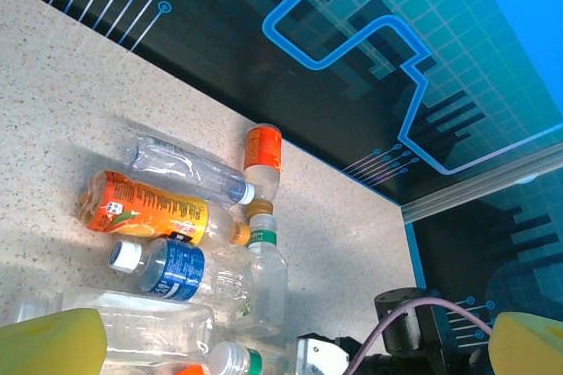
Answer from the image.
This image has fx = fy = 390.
Question: Seen from the camera, which is farther off, the small white cap at (x=249, y=190) or the orange-label bottle at (x=123, y=205)?
Answer: the small white cap

Question: How wide does the hand have to open to take the orange-label bottle at (x=123, y=205), in cm? Roughly is fine.
Answer: ~6cm

Question: Roughly how long would you say the orange-label bottle at (x=123, y=205) is, in cm? Roughly is fine.
Answer: ~13cm

Question: Let me check the distance from the small white cap at (x=249, y=190) to the orange-label bottle at (x=123, y=205). Report lengths in cm. Roughly is fine.
Answer: ~20cm

